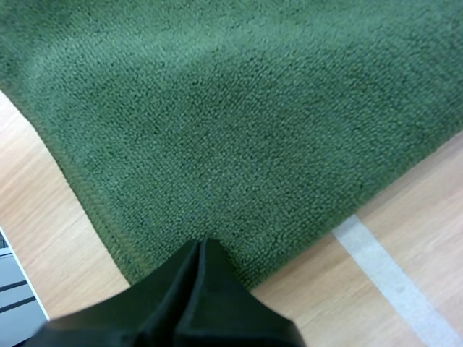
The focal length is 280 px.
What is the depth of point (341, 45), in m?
0.104
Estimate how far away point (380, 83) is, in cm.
10.1
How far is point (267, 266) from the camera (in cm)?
10.7
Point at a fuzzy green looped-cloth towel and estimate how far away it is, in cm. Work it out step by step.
Pixel: (240, 123)
Edge pixels: (45, 143), (441, 143)
Size in pixels = 441 - 45 = 396 px
True size ~ 17.1 cm
Distance = focal length * true size / size in pixels = 280 * 17.1 / 396 = 12.1 cm
